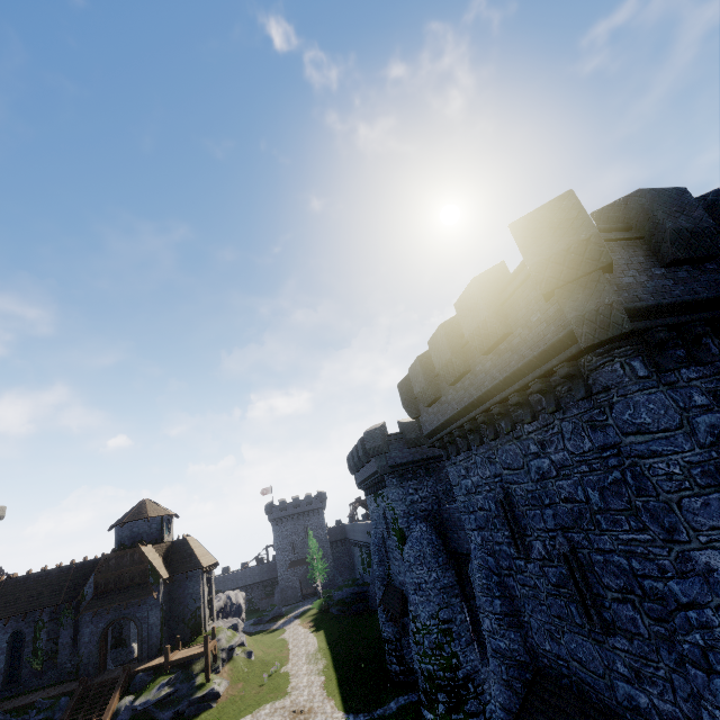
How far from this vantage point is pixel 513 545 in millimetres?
11234

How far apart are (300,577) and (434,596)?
199 feet

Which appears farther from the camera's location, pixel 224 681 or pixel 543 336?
pixel 224 681

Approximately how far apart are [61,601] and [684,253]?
1961 inches

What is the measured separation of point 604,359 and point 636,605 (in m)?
5.15

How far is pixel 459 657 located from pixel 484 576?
11.5m

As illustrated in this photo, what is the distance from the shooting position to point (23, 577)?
35.2m

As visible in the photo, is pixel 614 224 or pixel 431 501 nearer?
pixel 614 224

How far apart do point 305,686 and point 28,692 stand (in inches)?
922

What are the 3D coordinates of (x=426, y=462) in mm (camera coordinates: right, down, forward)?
(4727, 7269, 25422)

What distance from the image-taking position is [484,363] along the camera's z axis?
10.8 meters

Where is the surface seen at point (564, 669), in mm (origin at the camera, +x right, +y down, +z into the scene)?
(5614, 8522, 9898)

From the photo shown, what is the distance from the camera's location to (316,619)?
48.4 m

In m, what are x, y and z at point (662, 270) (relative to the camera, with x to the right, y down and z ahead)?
(6.46, -1.91, 7.70)

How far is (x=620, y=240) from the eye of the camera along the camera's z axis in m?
7.85

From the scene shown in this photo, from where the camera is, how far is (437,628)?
20719mm

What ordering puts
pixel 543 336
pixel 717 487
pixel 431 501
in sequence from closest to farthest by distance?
pixel 717 487, pixel 543 336, pixel 431 501

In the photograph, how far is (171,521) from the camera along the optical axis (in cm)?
4162

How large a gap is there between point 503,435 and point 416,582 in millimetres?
15778

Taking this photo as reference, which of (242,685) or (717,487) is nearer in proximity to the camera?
(717,487)

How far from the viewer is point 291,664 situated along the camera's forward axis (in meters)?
34.0

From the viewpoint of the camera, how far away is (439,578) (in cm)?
2209

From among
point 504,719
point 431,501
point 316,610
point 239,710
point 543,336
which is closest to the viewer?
point 543,336
